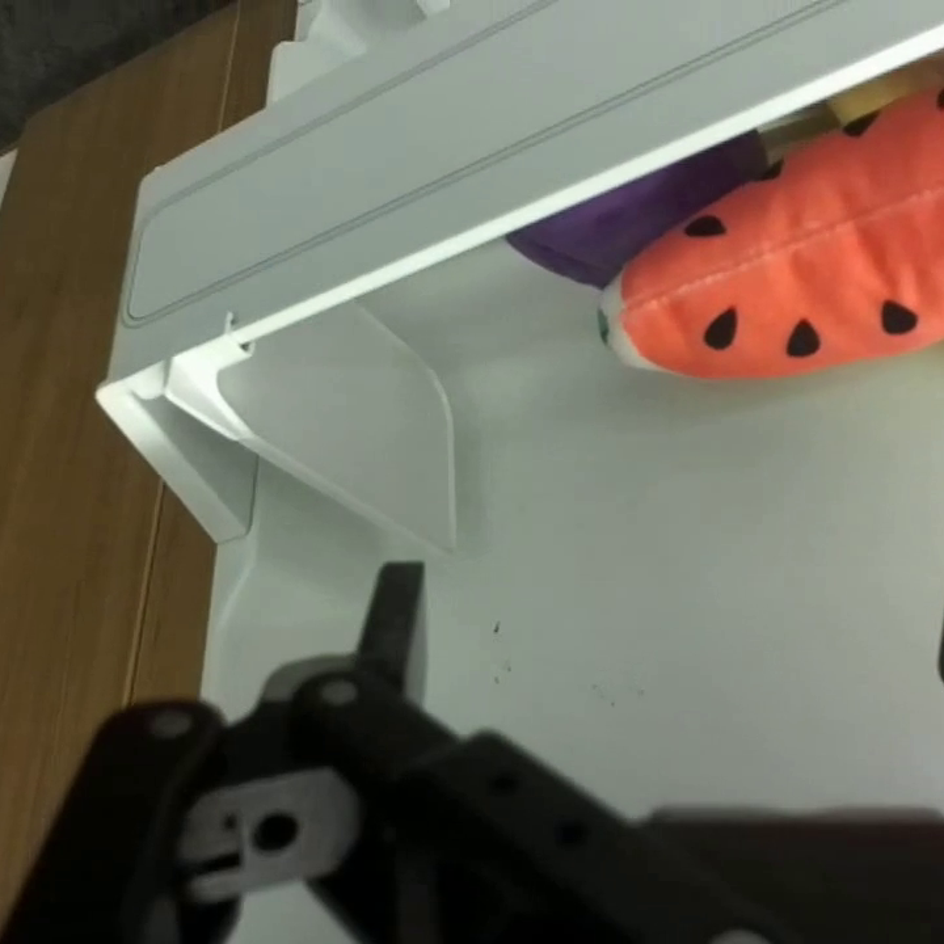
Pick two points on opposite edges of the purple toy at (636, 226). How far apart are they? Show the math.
True size ~ 6.7 cm
Endpoints: (542, 267), (761, 173)
Size in pixels = sqrt((761 - 542)**2 + (267 - 173)**2) = 238 px
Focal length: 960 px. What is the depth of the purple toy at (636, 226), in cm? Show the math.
Depth = focal length * true size / size in pixels = 960 * 6.7 / 238 = 27.0 cm
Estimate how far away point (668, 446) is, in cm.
36.5
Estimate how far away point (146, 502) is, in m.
0.828
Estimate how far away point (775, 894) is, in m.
0.084
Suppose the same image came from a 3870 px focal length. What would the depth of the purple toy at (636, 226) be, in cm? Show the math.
Depth = focal length * true size / size in pixels = 3870 * 6.7 / 238 = 108.9 cm
